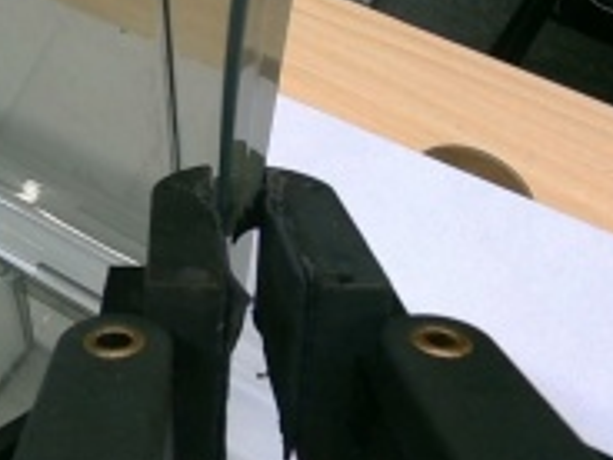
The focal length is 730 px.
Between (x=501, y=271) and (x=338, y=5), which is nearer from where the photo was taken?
(x=501, y=271)

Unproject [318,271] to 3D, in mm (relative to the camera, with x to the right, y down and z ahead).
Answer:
(1, 4, 78)

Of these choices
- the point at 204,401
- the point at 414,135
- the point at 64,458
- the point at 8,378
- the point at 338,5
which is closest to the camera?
the point at 64,458

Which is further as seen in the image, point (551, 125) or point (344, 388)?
point (551, 125)

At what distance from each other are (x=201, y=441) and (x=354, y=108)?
24.6 centimetres

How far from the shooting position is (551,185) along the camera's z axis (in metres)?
0.310

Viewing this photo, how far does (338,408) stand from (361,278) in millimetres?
15

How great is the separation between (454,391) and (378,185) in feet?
0.634

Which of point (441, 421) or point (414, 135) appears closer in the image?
point (441, 421)

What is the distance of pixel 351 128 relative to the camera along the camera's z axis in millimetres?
269

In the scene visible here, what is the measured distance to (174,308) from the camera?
74 mm

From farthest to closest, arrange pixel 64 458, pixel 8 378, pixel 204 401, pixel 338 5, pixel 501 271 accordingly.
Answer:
pixel 338 5, pixel 501 271, pixel 8 378, pixel 204 401, pixel 64 458

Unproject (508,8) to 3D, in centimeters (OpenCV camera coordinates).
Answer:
(38.0, -43.0, 146.1)

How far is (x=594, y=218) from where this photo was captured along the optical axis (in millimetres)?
304

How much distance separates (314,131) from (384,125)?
0.053 m

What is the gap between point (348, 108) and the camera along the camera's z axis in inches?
12.21

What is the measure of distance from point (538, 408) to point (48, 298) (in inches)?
5.05

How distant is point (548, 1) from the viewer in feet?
2.830

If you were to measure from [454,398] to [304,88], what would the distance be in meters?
0.258

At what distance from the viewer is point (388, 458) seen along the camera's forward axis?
7.6cm

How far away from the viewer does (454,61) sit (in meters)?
0.340

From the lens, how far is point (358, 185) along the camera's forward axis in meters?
0.255

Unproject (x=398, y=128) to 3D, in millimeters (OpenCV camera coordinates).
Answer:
(36, -43, 309)
